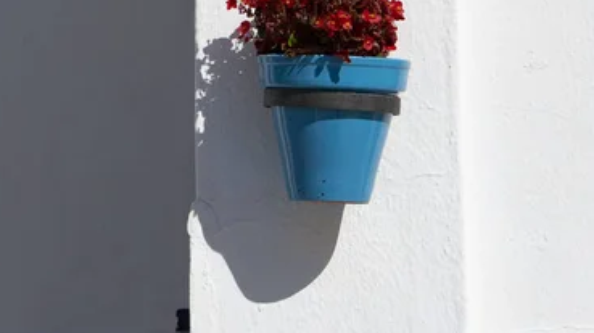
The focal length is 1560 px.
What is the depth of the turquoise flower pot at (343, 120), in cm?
310.0
